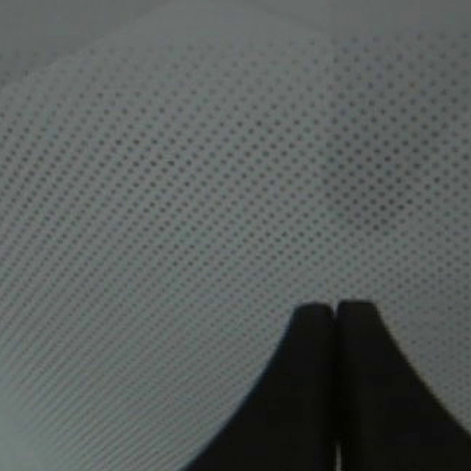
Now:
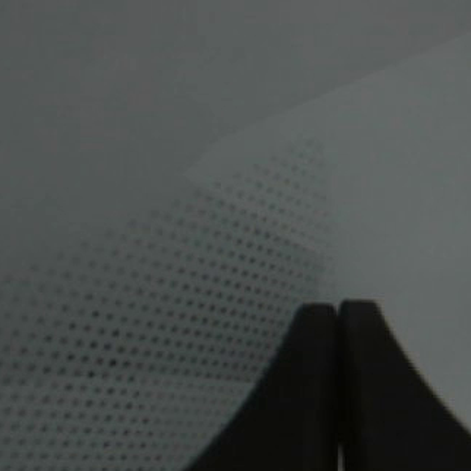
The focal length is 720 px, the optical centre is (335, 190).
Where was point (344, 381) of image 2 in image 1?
on the gripper
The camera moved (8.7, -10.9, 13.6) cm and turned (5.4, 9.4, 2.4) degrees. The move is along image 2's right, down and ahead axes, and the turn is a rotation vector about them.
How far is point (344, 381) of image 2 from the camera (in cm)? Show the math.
Same point in image 1: it moves with the camera, so can't triangulate
Depth by eye ≈ 9.7 cm
